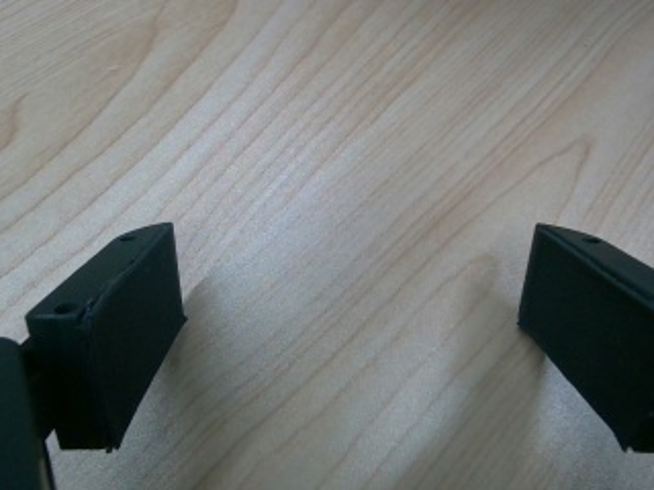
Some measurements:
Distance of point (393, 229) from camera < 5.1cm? no
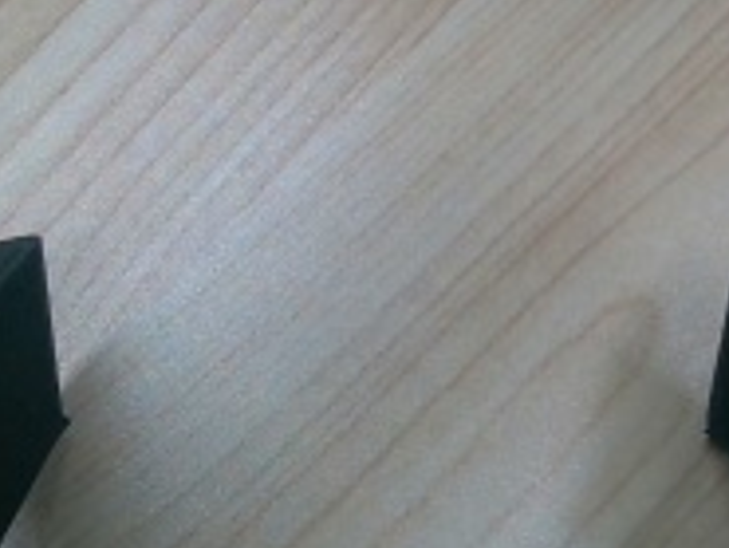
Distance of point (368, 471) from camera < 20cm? yes
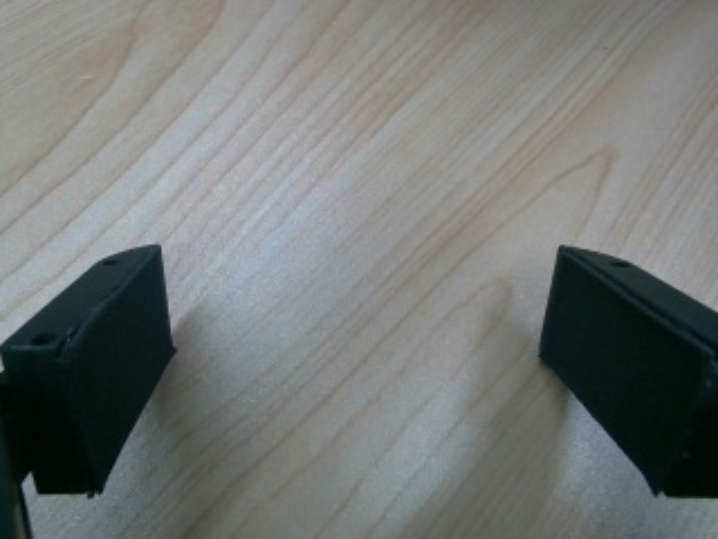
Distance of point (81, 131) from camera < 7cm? no
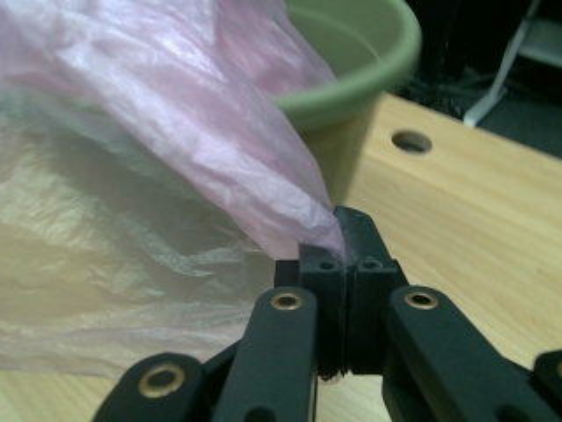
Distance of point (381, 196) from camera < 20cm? no
